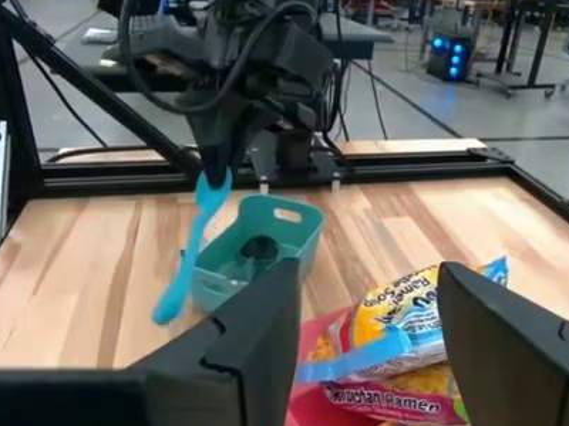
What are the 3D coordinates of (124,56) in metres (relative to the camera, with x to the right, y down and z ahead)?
(-0.112, -0.111, 0.337)

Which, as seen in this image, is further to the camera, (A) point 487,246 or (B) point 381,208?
(B) point 381,208

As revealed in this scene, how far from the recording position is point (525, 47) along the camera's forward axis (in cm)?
514.1

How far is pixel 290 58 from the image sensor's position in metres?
0.345

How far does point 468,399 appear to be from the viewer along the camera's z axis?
0.281 ft

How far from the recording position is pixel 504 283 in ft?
1.029

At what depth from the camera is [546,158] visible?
3036mm

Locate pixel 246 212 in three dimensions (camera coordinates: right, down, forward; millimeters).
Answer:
(-41, -1, 536)

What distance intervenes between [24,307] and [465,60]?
197.89 inches

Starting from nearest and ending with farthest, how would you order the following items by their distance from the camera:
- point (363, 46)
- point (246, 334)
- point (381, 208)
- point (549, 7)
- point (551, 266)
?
1. point (246, 334)
2. point (551, 266)
3. point (381, 208)
4. point (363, 46)
5. point (549, 7)

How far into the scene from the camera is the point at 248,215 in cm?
53.6

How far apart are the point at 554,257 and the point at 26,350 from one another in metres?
0.572

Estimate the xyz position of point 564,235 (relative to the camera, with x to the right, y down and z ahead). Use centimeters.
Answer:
(37.9, 3.0, 59.3)

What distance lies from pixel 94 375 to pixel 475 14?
5.463 meters

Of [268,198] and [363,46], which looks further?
[363,46]

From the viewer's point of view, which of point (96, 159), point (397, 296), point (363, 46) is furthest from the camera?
point (363, 46)

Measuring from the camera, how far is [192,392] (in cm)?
4.5

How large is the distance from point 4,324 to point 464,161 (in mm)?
680

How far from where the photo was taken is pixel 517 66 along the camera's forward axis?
16.371 feet

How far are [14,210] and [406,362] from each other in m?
0.538

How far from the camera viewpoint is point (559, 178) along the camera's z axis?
2.772 meters

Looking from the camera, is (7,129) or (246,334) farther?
(7,129)

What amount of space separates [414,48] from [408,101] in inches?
79.50
